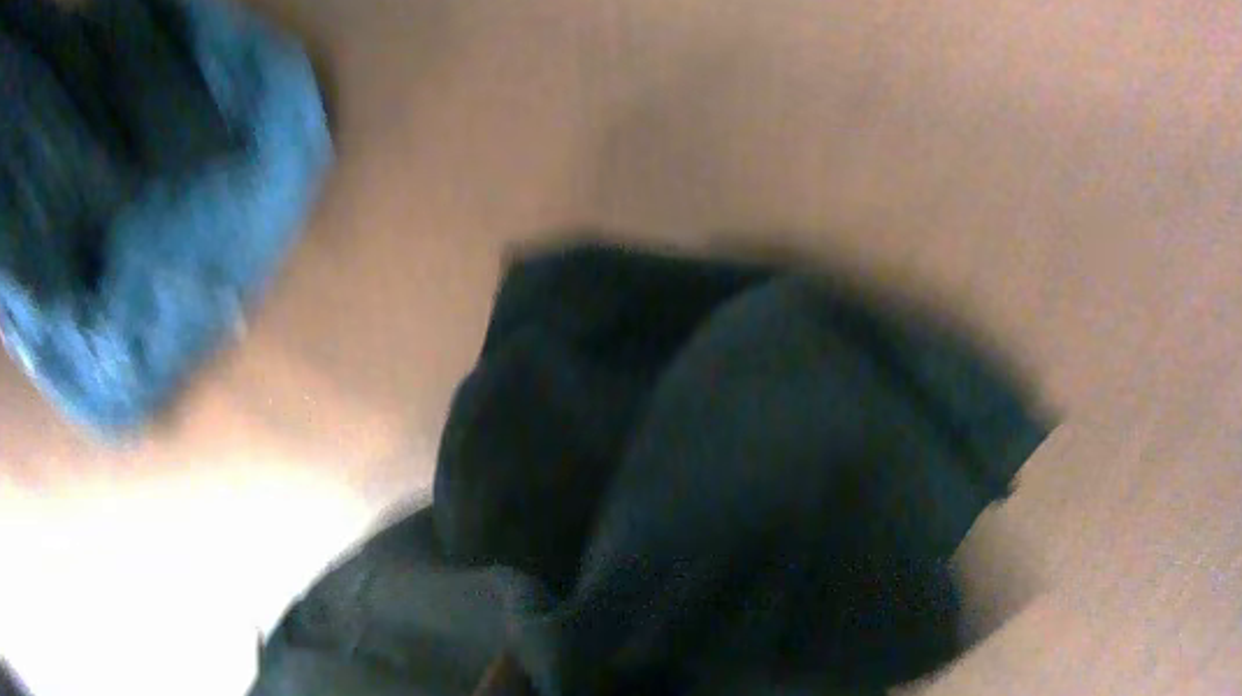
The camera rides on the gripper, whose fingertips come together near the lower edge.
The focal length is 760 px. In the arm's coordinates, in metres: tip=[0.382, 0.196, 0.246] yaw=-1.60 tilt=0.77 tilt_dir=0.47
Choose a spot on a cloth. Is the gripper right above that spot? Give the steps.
Cloth: at (94, 140)
Spot straight below the gripper: (798, 604)
Gap right in the image ~ -0.350 m
Gap up in the image ~ 0.242 m
Image right, in the arm's axes = (cos(yaw), sin(yaw)) = (cos(-1.60), sin(-1.60)) = (-0.029, -1.000)
Image up, in the arm's axes = (-sin(yaw), cos(yaw)) = (1.000, -0.029)
Move = gap right * image right + gap up * image up = -0.350 * (-0.029, -1.000) + 0.242 * (1.000, -0.029) = (0.252, 0.343) m
New position = tip + move = (0.382, 0.196) + (0.252, 0.343) = (0.634, 0.539) m
Distance to move = sqrt(0.252**2 + 0.343**2) = 0.426 m
Lined up (within 0.02 m)? 0.426 >= 0.02, so no
